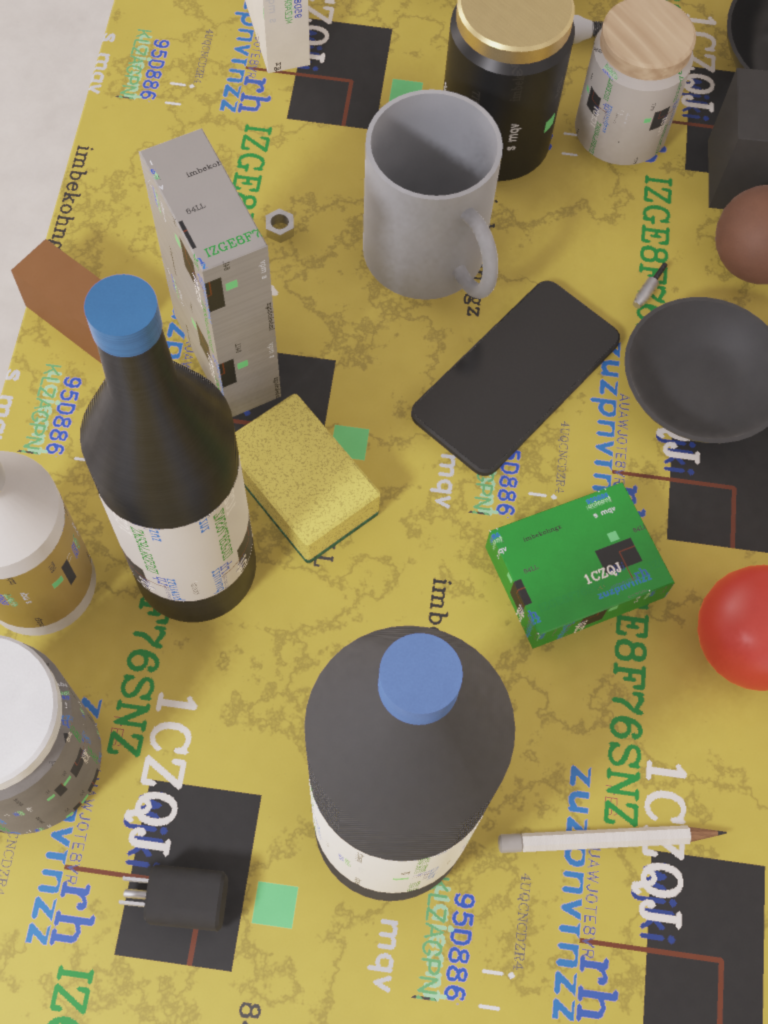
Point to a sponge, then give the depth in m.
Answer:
(304, 479), 0.796 m

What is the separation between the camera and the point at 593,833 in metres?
0.74

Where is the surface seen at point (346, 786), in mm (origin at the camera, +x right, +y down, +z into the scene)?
(-15, 110, 513)

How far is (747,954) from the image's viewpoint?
2.380ft

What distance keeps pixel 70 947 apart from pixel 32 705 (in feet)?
0.52

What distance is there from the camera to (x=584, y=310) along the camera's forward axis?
88.2 centimetres

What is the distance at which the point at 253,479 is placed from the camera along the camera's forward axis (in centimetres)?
79.7

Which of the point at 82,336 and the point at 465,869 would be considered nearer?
the point at 465,869

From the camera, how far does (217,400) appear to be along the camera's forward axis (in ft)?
2.07

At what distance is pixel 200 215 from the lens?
705 millimetres

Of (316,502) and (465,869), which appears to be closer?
(465,869)

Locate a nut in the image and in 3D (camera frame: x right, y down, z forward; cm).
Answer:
(276, 219), at (-7.6, -20.7, 90.8)

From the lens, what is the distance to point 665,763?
0.77m

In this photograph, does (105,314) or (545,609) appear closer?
(105,314)

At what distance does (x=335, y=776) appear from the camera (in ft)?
1.69

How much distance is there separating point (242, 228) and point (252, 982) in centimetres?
41.6

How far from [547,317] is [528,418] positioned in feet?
0.26

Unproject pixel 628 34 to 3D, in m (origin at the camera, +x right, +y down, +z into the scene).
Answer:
(0.163, -0.318, 0.857)

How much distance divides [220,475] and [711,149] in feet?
1.65
